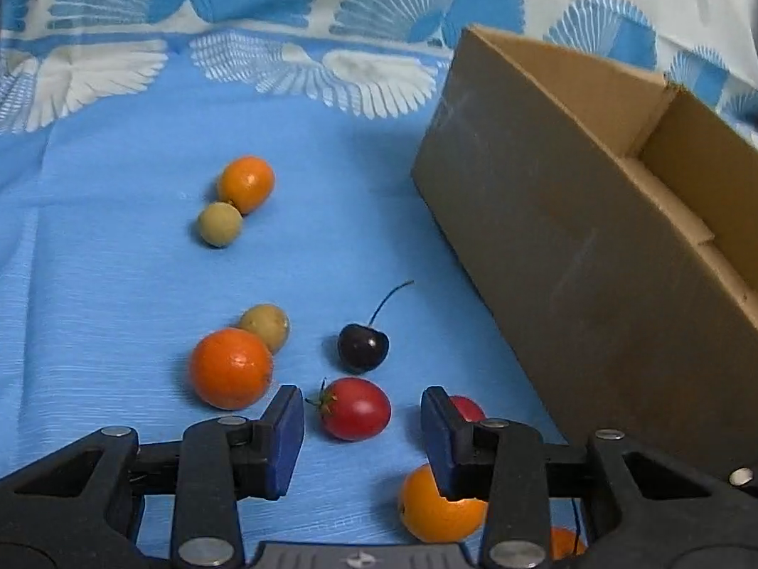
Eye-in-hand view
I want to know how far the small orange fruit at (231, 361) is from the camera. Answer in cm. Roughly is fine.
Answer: 23 centimetres
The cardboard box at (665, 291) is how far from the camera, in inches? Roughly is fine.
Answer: 9 inches
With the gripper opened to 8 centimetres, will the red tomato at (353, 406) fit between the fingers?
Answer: Yep
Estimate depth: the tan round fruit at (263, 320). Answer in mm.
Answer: 264 millimetres
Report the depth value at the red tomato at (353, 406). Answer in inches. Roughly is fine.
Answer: 9 inches
